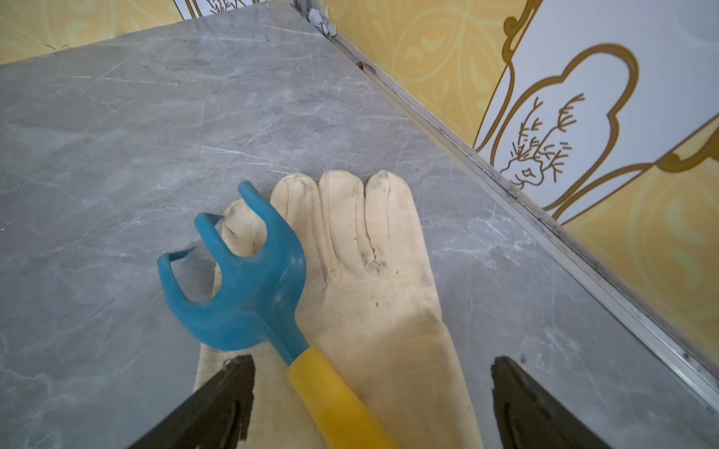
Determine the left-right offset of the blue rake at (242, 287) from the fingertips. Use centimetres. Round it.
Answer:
6 cm to the left.
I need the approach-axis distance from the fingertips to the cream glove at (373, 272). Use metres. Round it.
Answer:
Looks like 0.07 m.
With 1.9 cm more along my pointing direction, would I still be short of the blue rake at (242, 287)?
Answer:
yes
